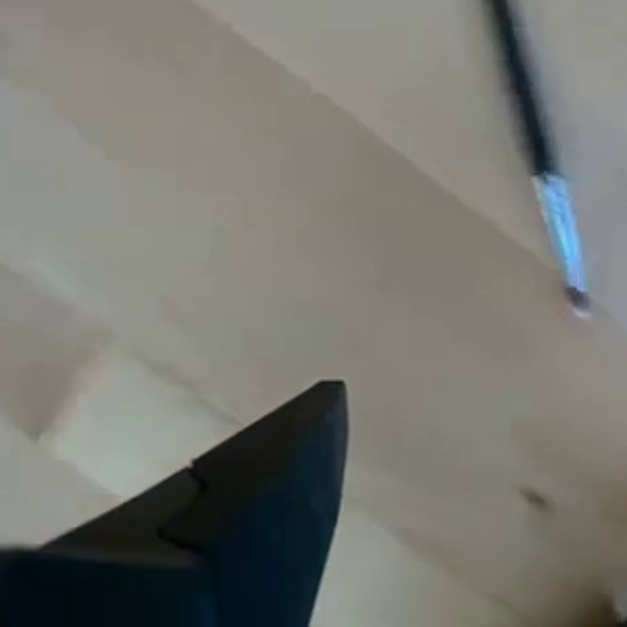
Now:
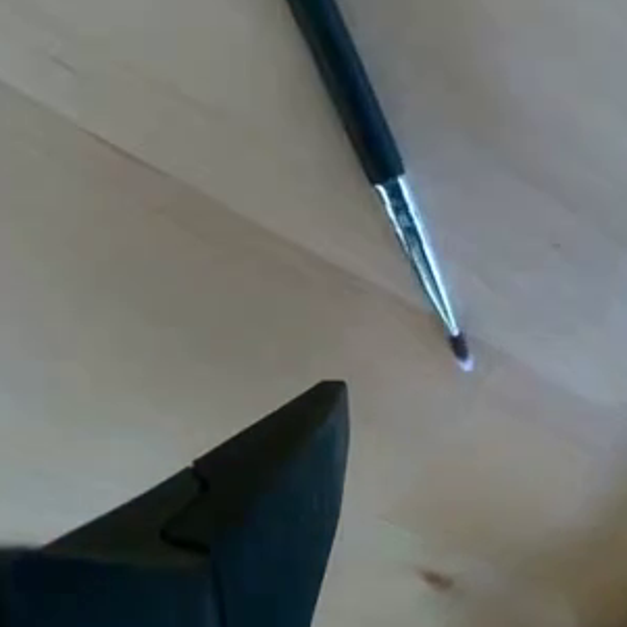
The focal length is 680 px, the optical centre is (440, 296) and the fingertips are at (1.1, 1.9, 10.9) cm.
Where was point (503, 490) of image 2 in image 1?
[594, 425]
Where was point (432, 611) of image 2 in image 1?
[528, 529]
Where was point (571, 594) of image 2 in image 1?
out of view
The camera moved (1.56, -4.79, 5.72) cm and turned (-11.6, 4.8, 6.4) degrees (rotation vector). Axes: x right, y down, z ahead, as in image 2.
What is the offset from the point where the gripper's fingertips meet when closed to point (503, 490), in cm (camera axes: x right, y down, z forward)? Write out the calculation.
Match in image 1: (594, 425)
Lens distortion: small
With the camera's turn undone = (594, 425) rotated by (11.6, -4.8, -6.4) degrees = (539, 271)
Parallax in y = 271 - 490 = -219 px
Pixels from centre = 271 - 296 = -25 px
Depth = (focal length · move down - pixels from centre · move ahead) / parallax = (680 · (-4.79) - (-25) · 5.72) / (-219) = (-3257.2 - (-143)) / (-219) = -3114.2 / (-219) = 14.2 cm
Right of the camera = (x - centre x) · depth / focal length = (503 - 440) · 14.2 / 680 = 1.3 cm
Down from the camera = (y - centre y) · depth / focal length = (490 - 296) · 14.2 / 680 = 4.1 cm
Offset = (right, down, depth) - fingertips = (1.3, 4.1, 14.2) - (1.1, 1.9, 10.9) = (0.2, 2.2, 3.3) cm
Is that point where the fingertips would close? no
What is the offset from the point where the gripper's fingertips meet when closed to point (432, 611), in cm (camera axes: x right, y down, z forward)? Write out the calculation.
Match in image 1: (528, 529)
Lens distortion: small
With the camera's turn undone = (528, 529) rotated by (11.6, -4.8, -6.4) degrees = (484, 375)
Parallax in y = 375 - 611 = -236 px
Pixels from centre = 375 - 296 = 79 px
Depth = (focal length · move down - pixels from centre · move ahead) / parallax = (680 · (-4.79) - 79 · 5.72) / (-236) = (-3257.2 - 451.88) / (-236) = -3709.08 / (-236) = 15.7 cm
Right of the camera = (x - centre x) · depth / focal length = (432 - 440) · 15.7 / 680 = -0.2 cm
Down from the camera = (y - centre y) · depth / focal length = (611 - 296) · 15.7 / 680 = 7.3 cm
Offset = (right, down, depth) - fingertips = (-0.2, 7.3, 15.7) - (1.1, 1.9, 10.9) = (-1.3, 5.4, 4.8) cm
Is that point where the fingertips would close? no
